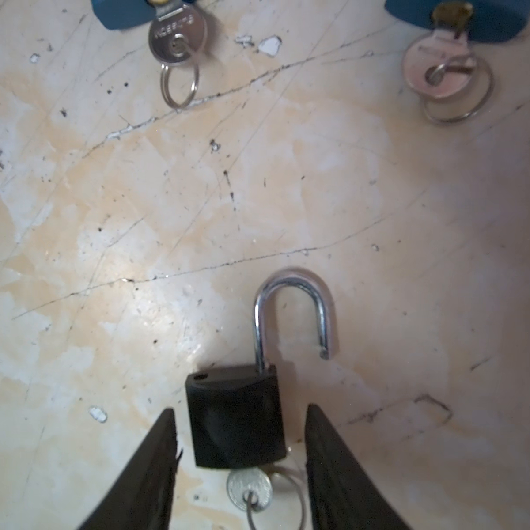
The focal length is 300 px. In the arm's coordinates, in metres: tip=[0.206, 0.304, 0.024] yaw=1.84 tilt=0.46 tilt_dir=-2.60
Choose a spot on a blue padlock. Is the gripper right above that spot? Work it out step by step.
Blue padlock: at (507, 24)
Where the gripper would land: (235, 421)
Error right in the image ≈ 0.076 m
Error up in the image ≈ 0.112 m
Image right, in the arm's axes = (cos(yaw), sin(yaw)) = (cos(1.84), sin(1.84)) = (-0.266, 0.964)
Image up, in the arm's axes = (-sin(yaw), cos(yaw)) = (-0.964, -0.266)
Move = error right * image right + error up * image up = 0.076 * (-0.266, 0.964) + 0.112 * (-0.964, -0.266) = (-0.128, 0.043) m
New position = tip + move = (0.206, 0.304) + (-0.128, 0.043) = (0.078, 0.347) m
Distance to move = sqrt((-0.128)^2 + 0.043^2) = 0.135 m
Lined up (within 0.02 m)? 0.135 >= 0.02, so no
